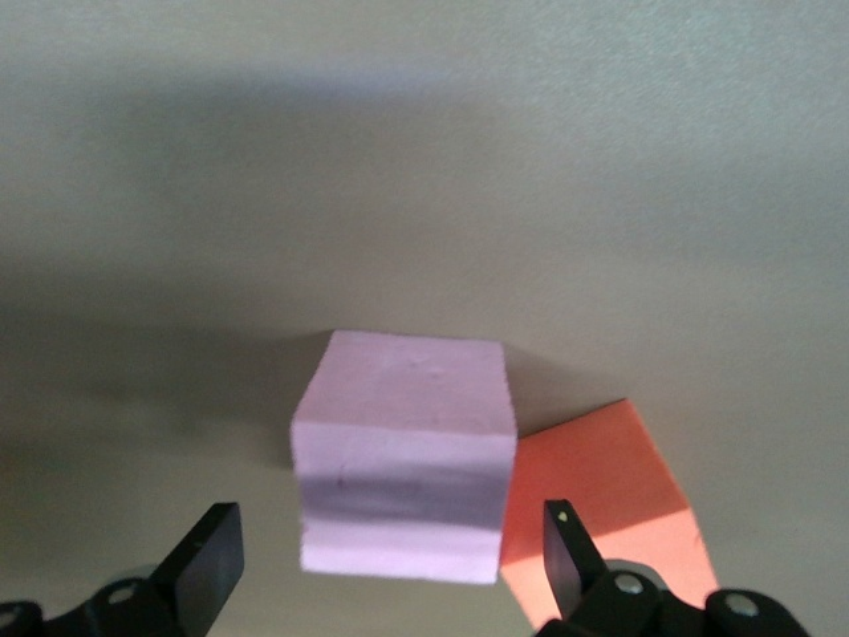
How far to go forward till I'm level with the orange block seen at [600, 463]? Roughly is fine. around 15 millimetres
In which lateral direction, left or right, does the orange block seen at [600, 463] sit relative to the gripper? right
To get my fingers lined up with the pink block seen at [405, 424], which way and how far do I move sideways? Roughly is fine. 4 millimetres right
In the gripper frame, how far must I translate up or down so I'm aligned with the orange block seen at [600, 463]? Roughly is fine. 8 millimetres up
